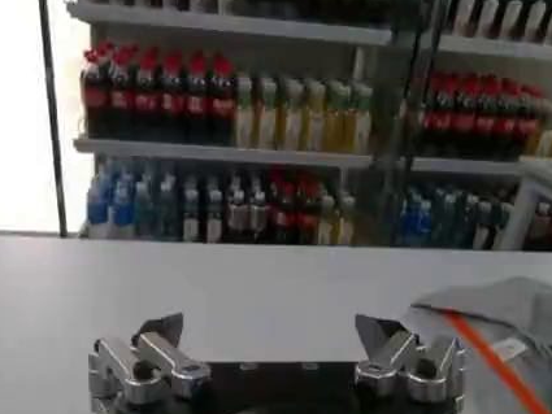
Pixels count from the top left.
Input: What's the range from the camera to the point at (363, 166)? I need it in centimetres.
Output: The depth is 135.2 centimetres.
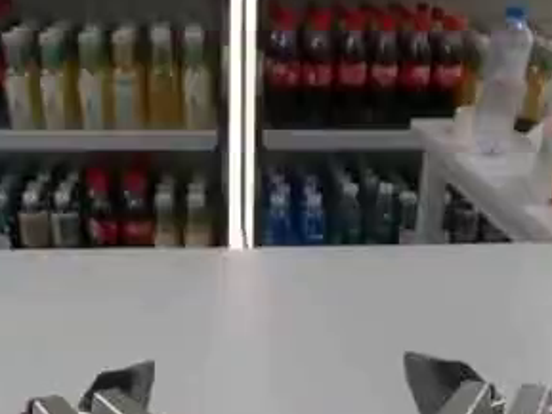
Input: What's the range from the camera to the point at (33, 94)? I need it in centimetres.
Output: The depth is 129.9 centimetres.
